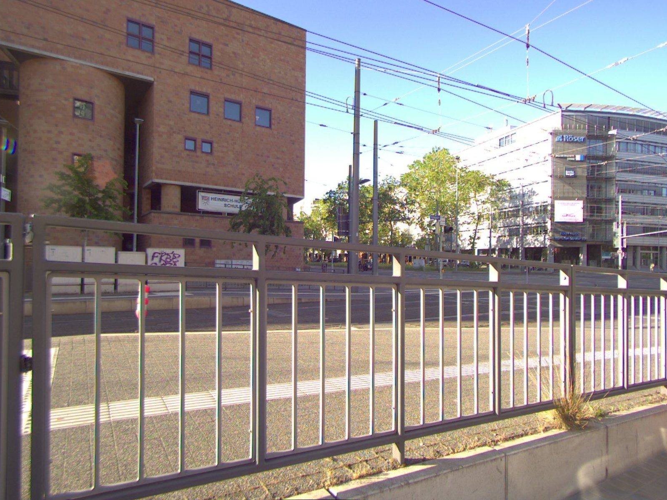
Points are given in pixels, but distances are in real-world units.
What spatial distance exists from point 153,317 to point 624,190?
79.0 meters

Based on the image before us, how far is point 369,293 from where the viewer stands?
50.2 feet

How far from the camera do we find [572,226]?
67882mm

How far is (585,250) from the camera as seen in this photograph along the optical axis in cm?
7155

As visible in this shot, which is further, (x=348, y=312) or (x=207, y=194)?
(x=207, y=194)

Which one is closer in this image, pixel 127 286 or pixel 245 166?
pixel 127 286

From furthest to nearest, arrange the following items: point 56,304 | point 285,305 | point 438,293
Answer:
point 438,293 > point 285,305 > point 56,304

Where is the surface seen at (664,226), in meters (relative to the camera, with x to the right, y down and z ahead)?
(46.57, -3.13, 59.54)

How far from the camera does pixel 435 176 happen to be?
66.3m

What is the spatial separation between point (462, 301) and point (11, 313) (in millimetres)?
12328

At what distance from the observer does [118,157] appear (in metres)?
27.7

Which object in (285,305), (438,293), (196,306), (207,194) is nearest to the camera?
(196,306)

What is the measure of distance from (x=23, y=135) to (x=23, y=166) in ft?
5.95

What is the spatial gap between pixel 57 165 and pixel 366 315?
23.8m

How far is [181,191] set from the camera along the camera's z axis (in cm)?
3298

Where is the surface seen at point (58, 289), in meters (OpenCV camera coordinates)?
(-7.94, 1.10, 11.55)

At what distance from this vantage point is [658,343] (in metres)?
6.03

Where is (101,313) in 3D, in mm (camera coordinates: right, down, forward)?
(-5390, 1417, 9349)

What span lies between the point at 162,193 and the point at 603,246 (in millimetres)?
70446

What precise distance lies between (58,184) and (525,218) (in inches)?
2756

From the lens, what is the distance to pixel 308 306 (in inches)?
450

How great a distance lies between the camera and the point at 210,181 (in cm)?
2992

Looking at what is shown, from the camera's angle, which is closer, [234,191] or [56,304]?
[56,304]
